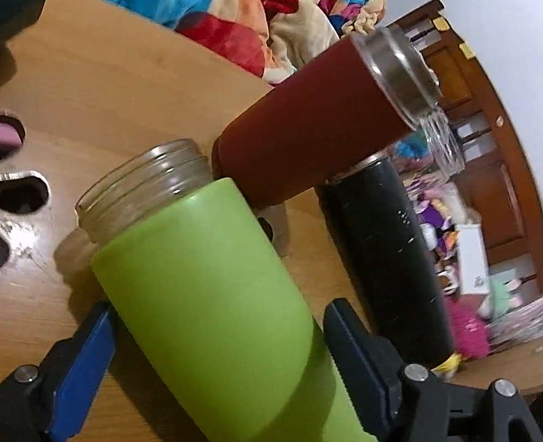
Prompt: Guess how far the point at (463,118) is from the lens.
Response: approx. 120.4 cm

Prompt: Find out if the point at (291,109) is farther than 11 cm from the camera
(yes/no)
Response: yes

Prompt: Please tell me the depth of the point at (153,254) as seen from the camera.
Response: approx. 9.6 cm

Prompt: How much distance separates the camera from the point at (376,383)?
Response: approx. 7.8 cm

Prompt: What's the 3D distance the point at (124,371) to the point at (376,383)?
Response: approx. 9.6 cm

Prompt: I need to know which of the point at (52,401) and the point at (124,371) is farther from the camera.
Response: the point at (124,371)

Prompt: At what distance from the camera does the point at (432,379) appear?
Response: approx. 7.4 cm

